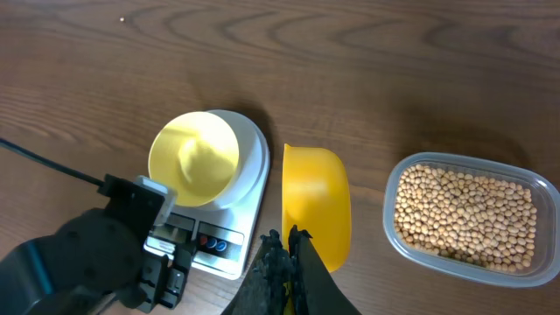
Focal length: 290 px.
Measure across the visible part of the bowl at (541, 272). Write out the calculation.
True size ~ 12.2 cm
Edge pixels: (464, 277), (485, 160)
Apparent size = sqrt((485 - 464)**2 + (277 - 160)**2) = 119 px
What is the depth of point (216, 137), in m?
0.378
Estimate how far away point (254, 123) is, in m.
0.403
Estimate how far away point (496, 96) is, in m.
0.380
